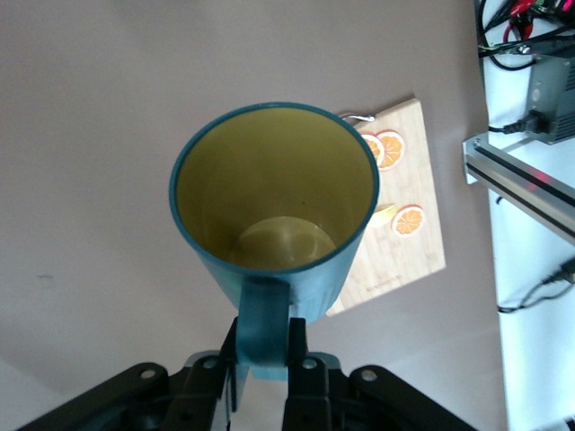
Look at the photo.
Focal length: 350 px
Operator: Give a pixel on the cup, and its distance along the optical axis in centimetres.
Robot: (274, 206), 19.5 centimetres
